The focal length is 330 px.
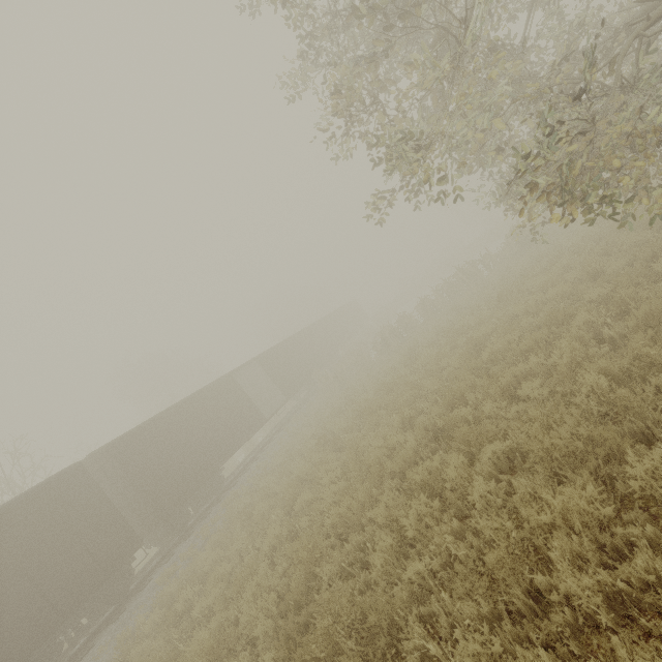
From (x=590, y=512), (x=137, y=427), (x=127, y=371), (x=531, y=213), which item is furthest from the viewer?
(x=127, y=371)

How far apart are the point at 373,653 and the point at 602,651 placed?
2432 millimetres

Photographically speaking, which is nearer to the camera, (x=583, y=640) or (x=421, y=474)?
(x=583, y=640)

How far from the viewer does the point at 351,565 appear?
234 inches

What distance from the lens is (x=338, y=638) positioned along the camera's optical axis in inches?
163

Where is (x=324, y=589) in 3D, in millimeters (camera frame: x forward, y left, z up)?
(5441, 111, -4243)

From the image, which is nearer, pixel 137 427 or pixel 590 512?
pixel 590 512

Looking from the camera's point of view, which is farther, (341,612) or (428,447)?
(428,447)

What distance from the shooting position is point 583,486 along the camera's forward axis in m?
3.62

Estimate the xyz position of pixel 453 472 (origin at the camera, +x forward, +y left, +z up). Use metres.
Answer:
(5.13, -1.90, -2.19)

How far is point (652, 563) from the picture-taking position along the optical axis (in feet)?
8.93

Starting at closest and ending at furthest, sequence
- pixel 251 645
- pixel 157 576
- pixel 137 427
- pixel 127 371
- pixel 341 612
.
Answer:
pixel 341 612
pixel 251 645
pixel 157 576
pixel 137 427
pixel 127 371

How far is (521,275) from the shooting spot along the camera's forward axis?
13906 mm

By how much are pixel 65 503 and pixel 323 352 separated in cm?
2158

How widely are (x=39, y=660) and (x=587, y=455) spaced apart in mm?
14051

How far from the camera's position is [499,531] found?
404 cm

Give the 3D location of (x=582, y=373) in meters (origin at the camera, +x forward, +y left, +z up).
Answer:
(5.11, -3.89, -0.66)

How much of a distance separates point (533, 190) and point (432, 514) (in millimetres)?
5322

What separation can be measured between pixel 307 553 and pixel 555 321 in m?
7.33

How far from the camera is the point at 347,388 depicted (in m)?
19.2

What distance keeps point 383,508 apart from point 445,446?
214cm

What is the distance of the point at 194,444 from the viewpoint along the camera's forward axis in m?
15.3
